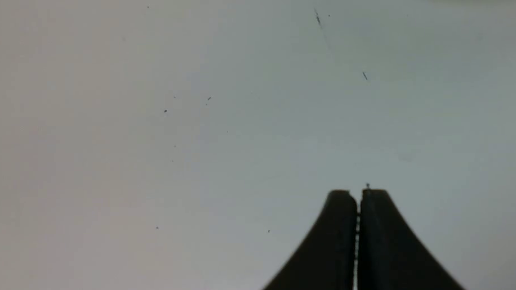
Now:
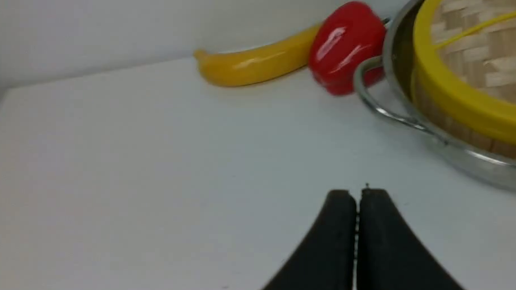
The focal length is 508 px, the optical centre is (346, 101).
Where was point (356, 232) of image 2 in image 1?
on the gripper
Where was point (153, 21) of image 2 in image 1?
out of view
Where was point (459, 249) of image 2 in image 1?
[380, 54]
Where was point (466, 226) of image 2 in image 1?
[386, 32]
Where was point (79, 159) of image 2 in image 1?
out of view
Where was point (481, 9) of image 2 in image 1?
out of view
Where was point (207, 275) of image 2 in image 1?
[138, 109]
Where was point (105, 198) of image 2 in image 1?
[11, 48]
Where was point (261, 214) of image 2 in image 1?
[182, 45]
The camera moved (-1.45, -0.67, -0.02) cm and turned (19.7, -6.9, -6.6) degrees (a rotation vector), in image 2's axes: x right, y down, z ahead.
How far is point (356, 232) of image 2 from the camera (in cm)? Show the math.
Same point in image 1: it moves with the camera, so can't triangulate
Estimated depth ≈ 10.0 cm
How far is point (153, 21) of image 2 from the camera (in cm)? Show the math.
Same point in image 1: out of view, so can't triangulate
Estimated depth ≈ 54.9 cm
